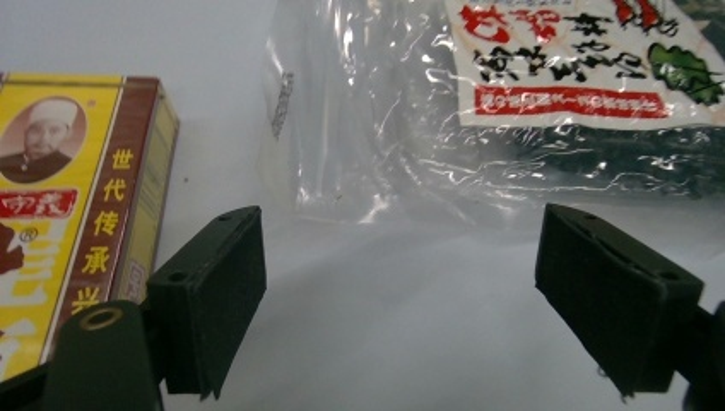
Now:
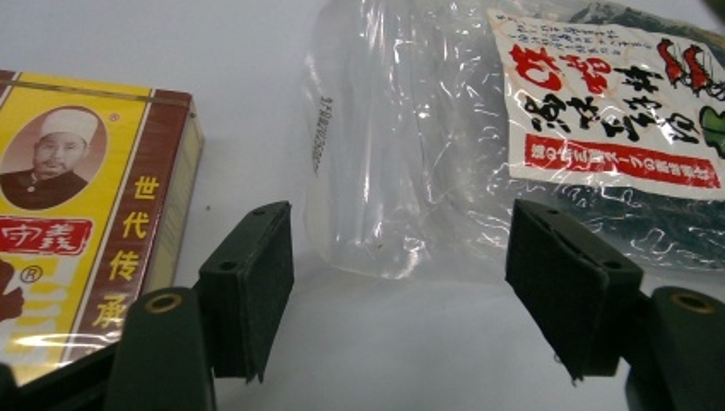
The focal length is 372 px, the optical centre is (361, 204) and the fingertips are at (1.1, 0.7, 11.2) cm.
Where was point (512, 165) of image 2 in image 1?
[462, 114]
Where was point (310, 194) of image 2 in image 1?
[274, 158]
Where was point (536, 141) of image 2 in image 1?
[484, 91]
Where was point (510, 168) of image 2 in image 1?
[460, 118]
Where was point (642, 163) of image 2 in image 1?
[589, 101]
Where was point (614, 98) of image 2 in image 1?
[563, 44]
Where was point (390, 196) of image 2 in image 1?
[347, 152]
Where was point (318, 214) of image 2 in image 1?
[281, 173]
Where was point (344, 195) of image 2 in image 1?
[305, 155]
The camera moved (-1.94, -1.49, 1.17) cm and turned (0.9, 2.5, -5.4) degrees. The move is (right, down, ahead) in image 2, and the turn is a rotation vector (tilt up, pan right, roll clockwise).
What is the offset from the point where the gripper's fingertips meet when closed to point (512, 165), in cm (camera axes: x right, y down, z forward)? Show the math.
In image 1: (462, 114)
Lens distortion: small
Corrected for the turn = (462, 114) rotated by (-0.9, -2.5, 5.4) degrees = (452, 130)
Disparity in x = 452 - 512 = -60 px
Pixels from centre = 452 - 361 = 91 px
Depth = (focal length * move right - pixels from centre * move ahead) / disparity = (372 * (-1.94) - 91 * 1.17) / (-60) = (-721.68 - 106.47) / (-60) = -828.15 / (-60) = 13.8 cm
Right of the camera = (x - centre x) * depth / focal length = (512 - 361) * 13.8 / 372 = 5.6 cm
Down from the camera = (y - centre y) * depth / focal length = (165 - 204) * 13.8 / 372 = -1.4 cm
From the fingertips = (right, down, depth) - fingertips = (5.6, -1.4, 13.8) - (1.1, 0.7, 11.2) = (4.5, -2.1, 2.6) cm
Is that point where the fingertips would close? no
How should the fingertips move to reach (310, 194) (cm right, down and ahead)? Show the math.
In image 1: (274, 158)
Lens distortion: small
Corrected for the turn = (274, 158) rotated by (-0.9, -2.5, 5.4) degrees = (261, 155)
Disparity in x = 261 - 310 = -49 px
Pixels from centre = 261 - 361 = -100 px
Depth = (focal length * move right - pixels from centre * move ahead) / disparity = (372 * (-1.94) - (-100) * 1.17) / (-49) = (-721.68 - (-117)) / (-49) = -604.68 / (-49) = 12.3 cm
Right of the camera = (x - centre x) * depth / focal length = (310 - 361) * 12.3 / 372 = -1.7 cm
Down from the camera = (y - centre y) * depth / focal length = (194 - 204) * 12.3 / 372 = -0.3 cm
From the fingertips = (right, down, depth) - fingertips = (-1.7, -0.3, 12.3) - (1.1, 0.7, 11.2) = (-2.8, -1.0, 1.1) cm
Is that point where the fingertips would close? maybe
